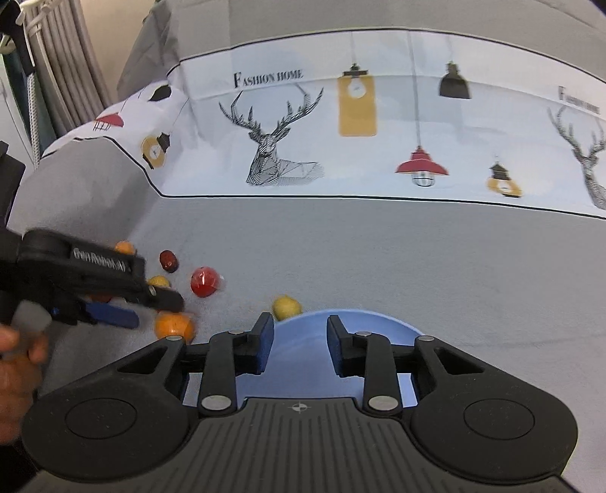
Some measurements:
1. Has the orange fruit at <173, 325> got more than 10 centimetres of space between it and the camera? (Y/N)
Y
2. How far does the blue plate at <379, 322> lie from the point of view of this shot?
about 22.3 centimetres
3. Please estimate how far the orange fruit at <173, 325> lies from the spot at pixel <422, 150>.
about 41.0 centimetres
